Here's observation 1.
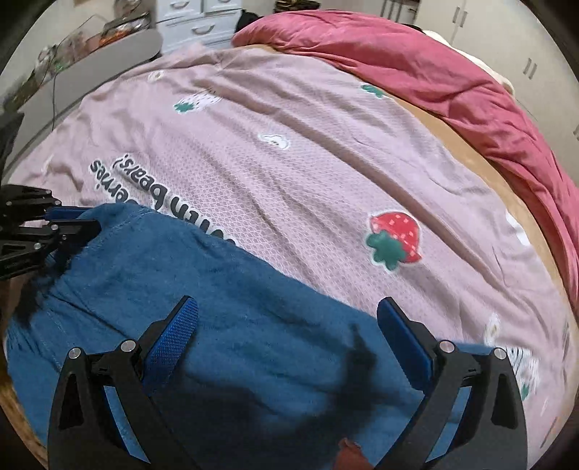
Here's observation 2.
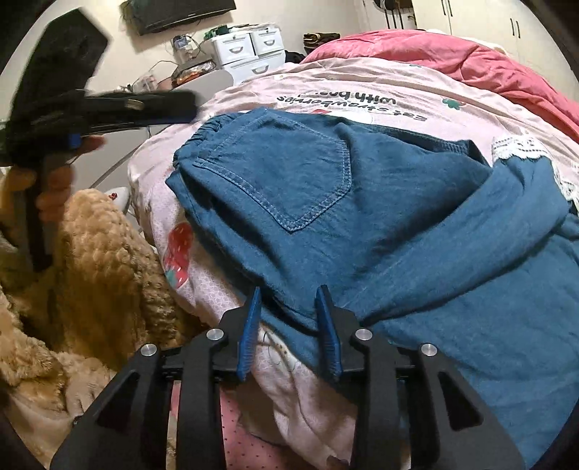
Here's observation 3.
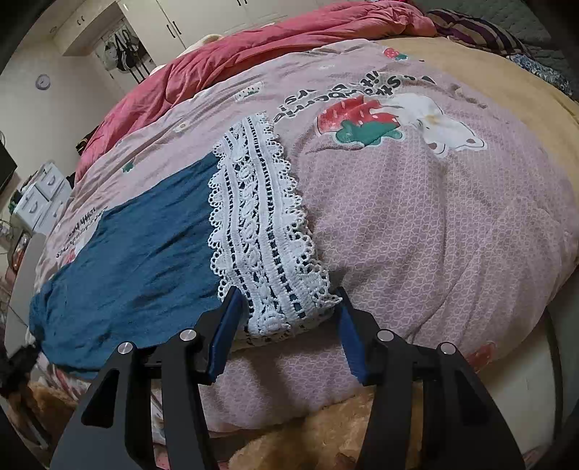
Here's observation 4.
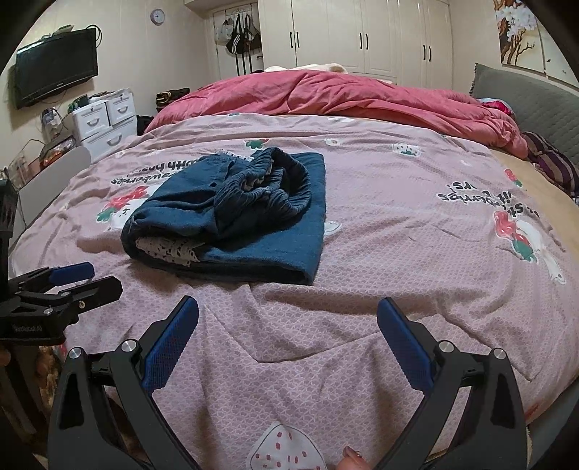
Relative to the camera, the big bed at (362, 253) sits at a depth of 182 millimeters.
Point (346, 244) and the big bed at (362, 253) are 16 millimeters apart.
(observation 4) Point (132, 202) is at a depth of 292 millimeters.
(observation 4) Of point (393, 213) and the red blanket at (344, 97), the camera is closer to point (393, 213).
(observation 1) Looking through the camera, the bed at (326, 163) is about 206 millimeters away.
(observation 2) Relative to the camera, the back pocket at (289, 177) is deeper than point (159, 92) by 73 millimeters.
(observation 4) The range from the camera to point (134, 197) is 313 millimeters.
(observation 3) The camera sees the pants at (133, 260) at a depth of 175 millimeters.
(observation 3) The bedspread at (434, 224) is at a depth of 107 millimeters.
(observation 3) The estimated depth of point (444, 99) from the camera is 172 millimeters.
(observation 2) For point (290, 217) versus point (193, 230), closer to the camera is point (290, 217).
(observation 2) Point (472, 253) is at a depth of 95 millimeters.
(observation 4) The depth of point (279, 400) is 101 millimeters.
